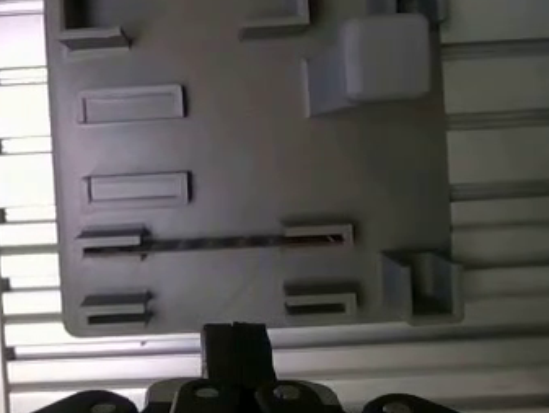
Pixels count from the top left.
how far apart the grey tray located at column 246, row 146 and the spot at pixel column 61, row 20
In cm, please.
11.9
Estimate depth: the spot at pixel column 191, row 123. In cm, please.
34.9
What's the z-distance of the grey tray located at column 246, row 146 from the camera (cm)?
35.4
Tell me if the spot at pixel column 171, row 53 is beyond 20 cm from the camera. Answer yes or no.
Yes
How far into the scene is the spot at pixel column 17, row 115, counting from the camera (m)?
0.347
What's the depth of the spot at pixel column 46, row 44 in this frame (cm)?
33.8
